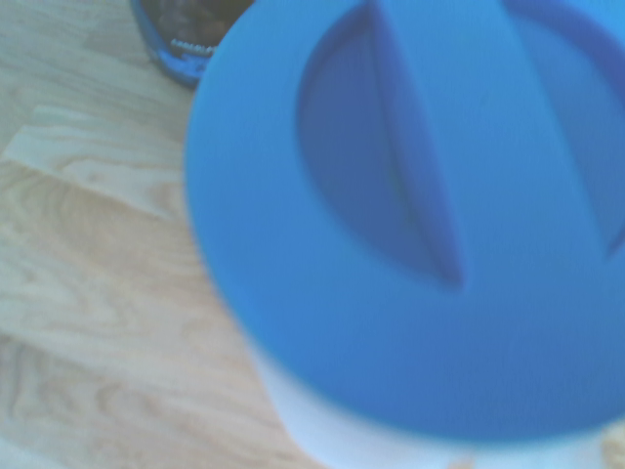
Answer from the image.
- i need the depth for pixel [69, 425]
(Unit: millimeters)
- Relative to the camera, pixel [69, 425] sits at a depth of 337 mm.
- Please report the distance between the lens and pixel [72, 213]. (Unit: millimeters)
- The distance between the lens and pixel [72, 213] is 391 mm.
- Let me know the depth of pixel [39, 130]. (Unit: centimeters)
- Relative to the camera, pixel [39, 130] sits at a depth of 41.8 cm.
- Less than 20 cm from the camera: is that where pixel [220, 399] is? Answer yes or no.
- no
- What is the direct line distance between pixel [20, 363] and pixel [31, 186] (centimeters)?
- The estimated distance from pixel [31, 186] to pixel [20, 363] is 12.0 cm.
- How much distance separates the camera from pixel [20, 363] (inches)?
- Measured from the camera, pixel [20, 363] is 13.8 in away.
